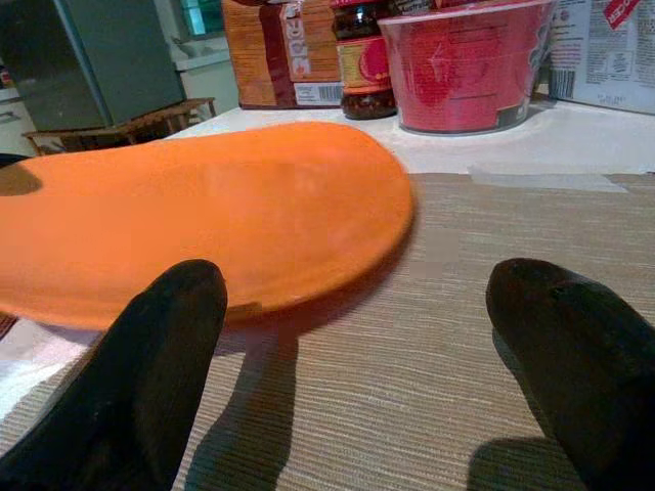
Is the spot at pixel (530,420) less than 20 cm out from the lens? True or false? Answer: True
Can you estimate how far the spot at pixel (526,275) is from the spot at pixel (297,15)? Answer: Around 431 mm
